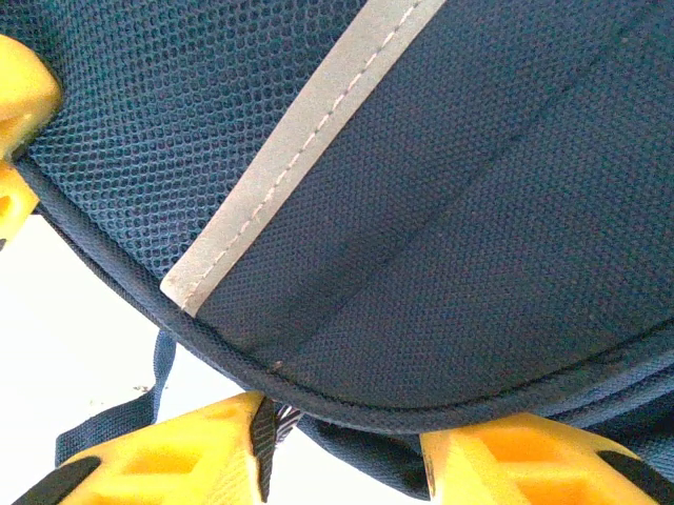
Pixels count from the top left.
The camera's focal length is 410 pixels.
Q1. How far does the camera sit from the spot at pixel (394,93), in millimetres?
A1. 64 mm

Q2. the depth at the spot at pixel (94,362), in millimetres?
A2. 203 mm

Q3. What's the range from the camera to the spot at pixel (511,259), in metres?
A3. 0.066 m

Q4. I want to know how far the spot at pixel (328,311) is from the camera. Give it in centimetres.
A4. 7.6 cm

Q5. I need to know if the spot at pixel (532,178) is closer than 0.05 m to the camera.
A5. Nope

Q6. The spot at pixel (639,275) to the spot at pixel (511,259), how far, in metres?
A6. 0.018 m

